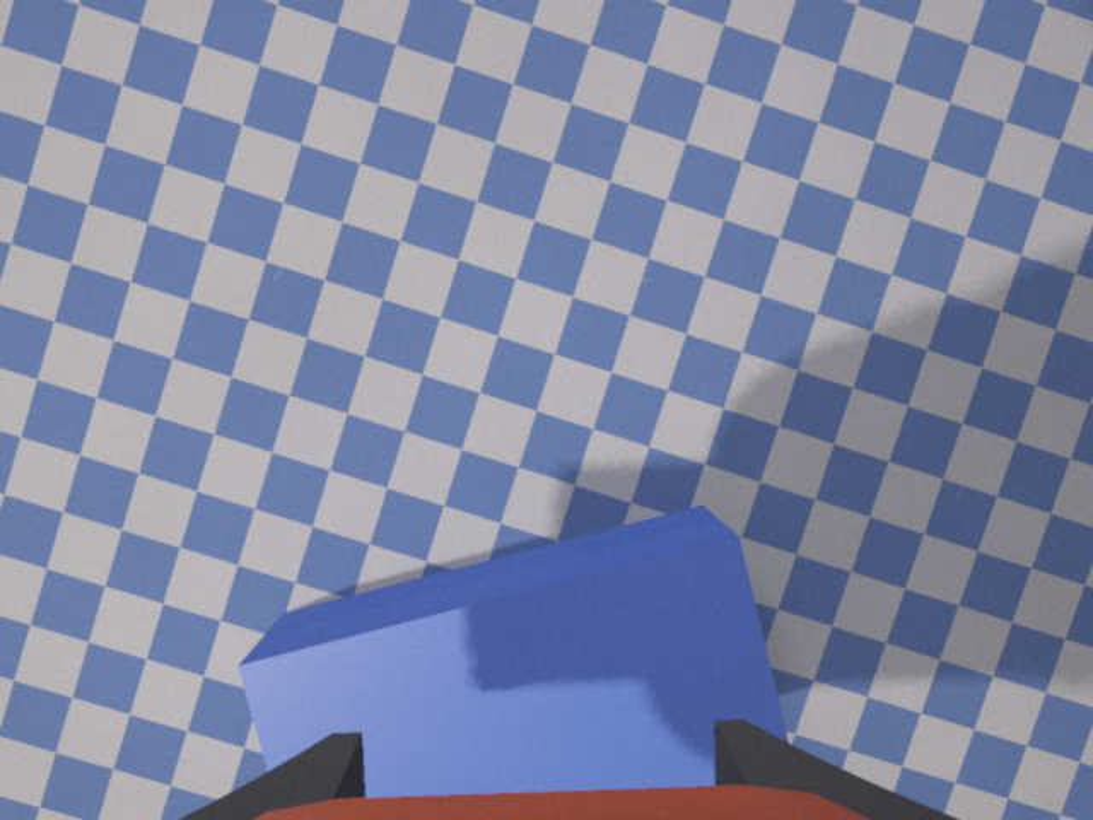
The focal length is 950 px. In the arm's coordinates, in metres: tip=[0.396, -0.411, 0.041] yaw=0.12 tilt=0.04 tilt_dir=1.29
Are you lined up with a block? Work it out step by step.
Block: at (530, 667)
Going straight down, the gripper lands at: (534, 680)
Offset right in the picture ≈ -0.002 m
Offset up in the picture ≈ 0.002 m
Picture right, in the arm's axes = (cos(yaw), sin(yaw)) = (cos(0.12), sin(0.12)) = (0.993, 0.120)
Picture up, in the arm's axes = (-sin(yaw), cos(yaw)) = (-0.120, 0.993)
Move = offset right × picture right + offset up × picture up = -0.002 × (0.993, 0.120) + 0.002 × (-0.120, 0.993) = (-0.002, 0.002) m
New position = tip + move = (0.396, -0.411) + (-0.002, 0.002) = (0.394, -0.409) m
Distance to move = √((-0.002)² + 0.002²) = 0.003 m
Lined up (within 0.02 m)? 0.003 < 0.02, so yes
